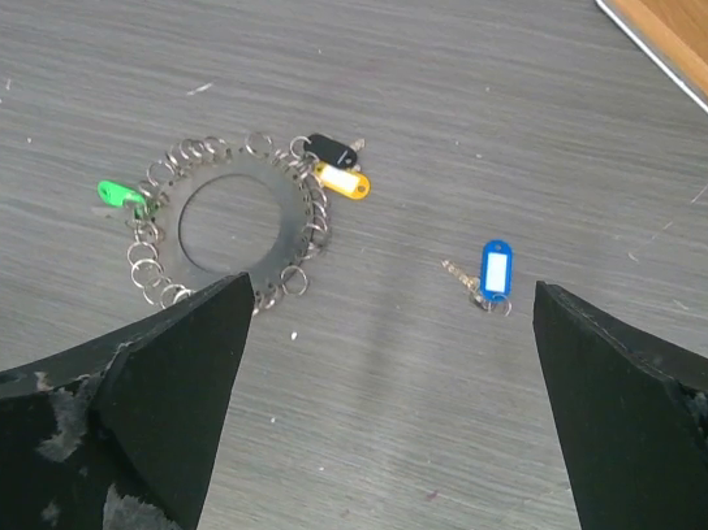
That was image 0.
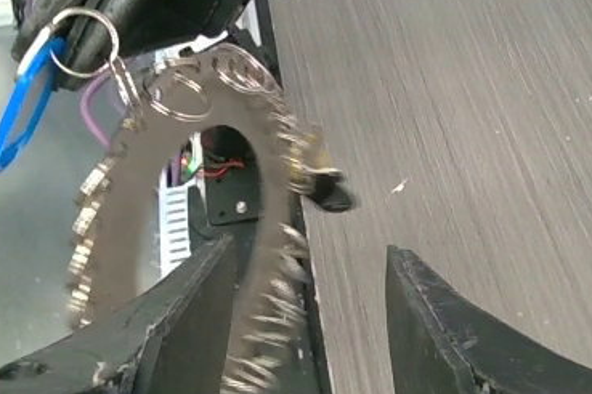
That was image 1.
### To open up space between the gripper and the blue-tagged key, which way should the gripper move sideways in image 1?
Right

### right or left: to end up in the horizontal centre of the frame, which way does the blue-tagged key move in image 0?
Left

